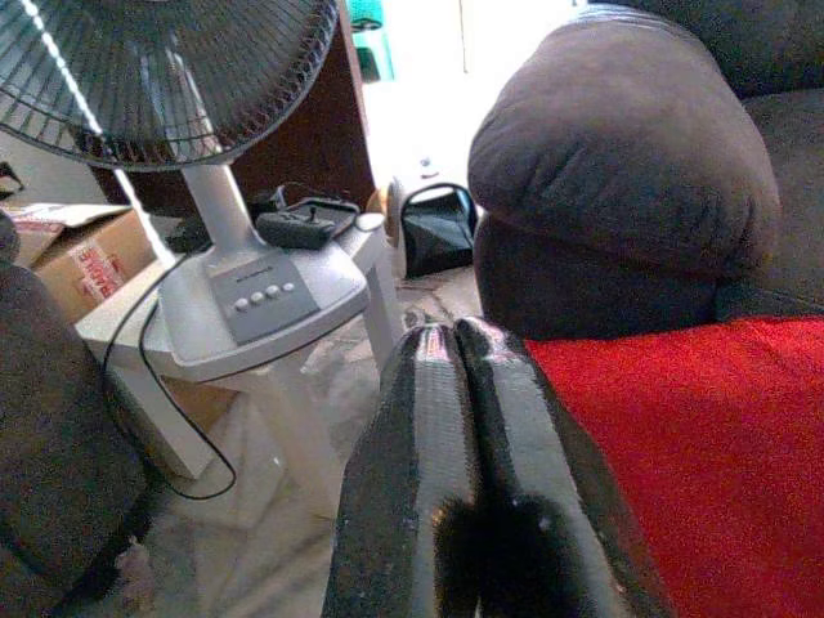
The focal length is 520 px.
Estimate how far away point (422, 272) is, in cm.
121.4
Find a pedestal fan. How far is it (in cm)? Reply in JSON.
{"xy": [119, 84], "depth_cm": 40.4}
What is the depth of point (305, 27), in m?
0.462
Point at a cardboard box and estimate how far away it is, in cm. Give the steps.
Pixel: (84, 263)
Endpoints: (52, 208), (118, 288)
Size in pixels = √((118 - 52)² + (288 - 208)²) = 104 px
Physical size ≈ 15.3 cm
Depth = focal length · physical size / size in pixels = 520 · 15.3 / 104 = 76.5 cm
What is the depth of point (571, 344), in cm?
42.4
